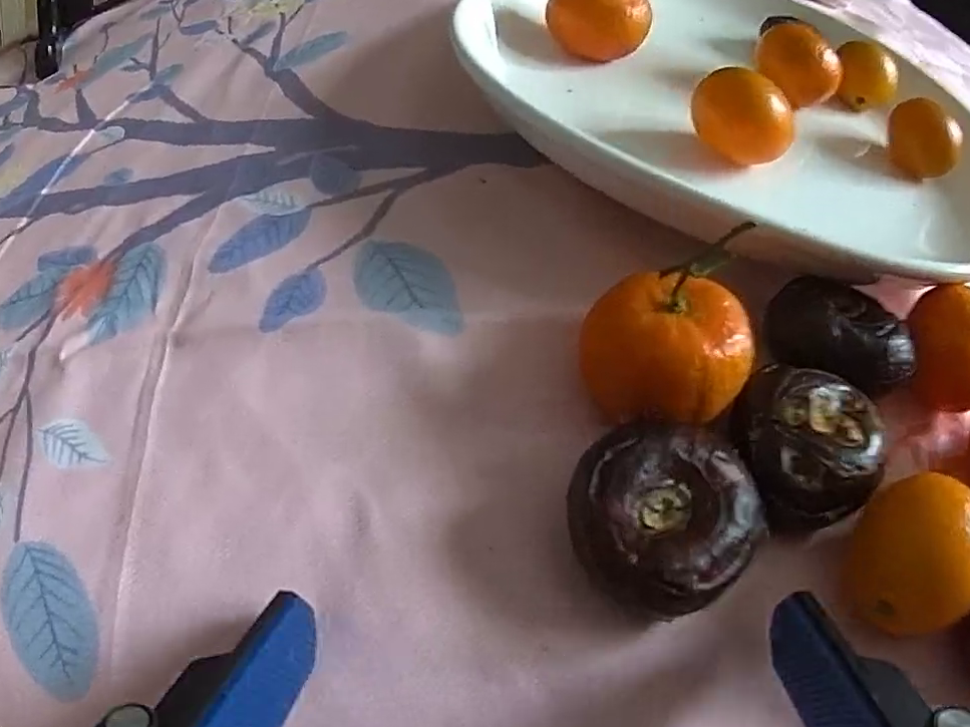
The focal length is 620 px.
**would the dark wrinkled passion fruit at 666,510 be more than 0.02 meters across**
yep

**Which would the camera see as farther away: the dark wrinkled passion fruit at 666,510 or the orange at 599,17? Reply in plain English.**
The orange is further away.

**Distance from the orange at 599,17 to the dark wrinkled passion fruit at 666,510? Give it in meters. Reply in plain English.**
0.210 meters or so.

